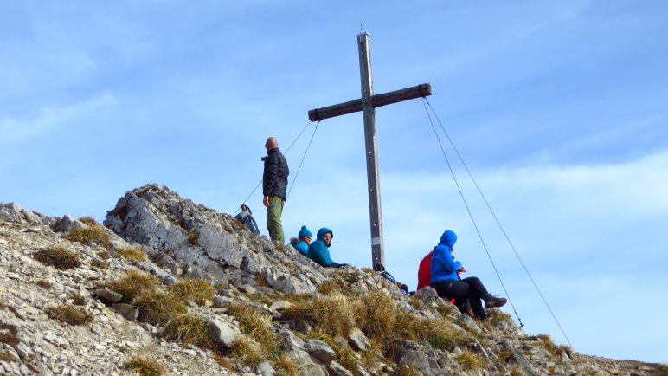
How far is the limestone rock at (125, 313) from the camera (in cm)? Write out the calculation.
Edge pixels: (112, 304), (138, 315)
Physical size ≈ 40.0 cm
Size in the image = √((138 - 112)² + (315 - 304)²) = 28 px
Focal length ≈ 870 px
Distance = focal length · physical size / size in the image = 870 · 40.0 / 28 = 1242.9 cm
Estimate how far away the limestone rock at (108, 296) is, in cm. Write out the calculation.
Edge pixels: (95, 290), (120, 301)
Physical size ≈ 39.1 cm
Size in the image = √((120 - 95)² + (301 - 290)²) = 27 px
Distance = focal length · physical size / size in the image = 870 · 39.1 / 27 = 1259.9 cm
